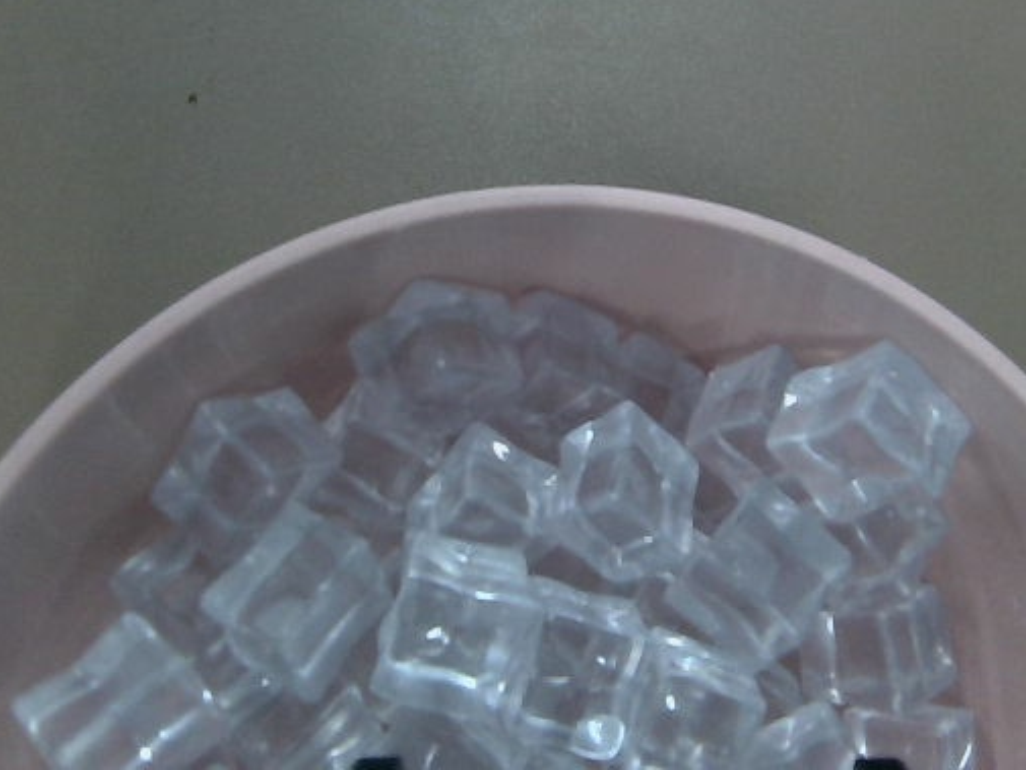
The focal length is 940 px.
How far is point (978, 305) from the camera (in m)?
0.252
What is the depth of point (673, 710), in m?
0.168
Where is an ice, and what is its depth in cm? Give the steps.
Location: (626, 474)
Endpoints: (627, 403), (627, 580)
Apparent size = 580 - 403 = 177 px
True size ≈ 3.3 cm
Distance = focal length · true size / apparent size = 940 · 3.3 / 177 = 17.5 cm
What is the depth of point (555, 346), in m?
0.182
